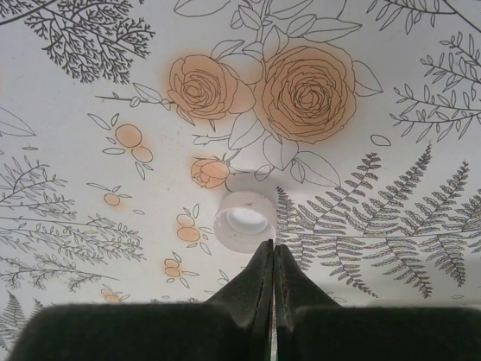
**Question:** gripper aperture needed for the white bottle cap at (242, 220)? [centimeters]
**Answer:** 3 cm wide.

**Question:** camera to the white bottle cap at (242, 220) distance pls
[centimeters]
**Answer:** The camera is 17 cm from the white bottle cap at (242, 220).

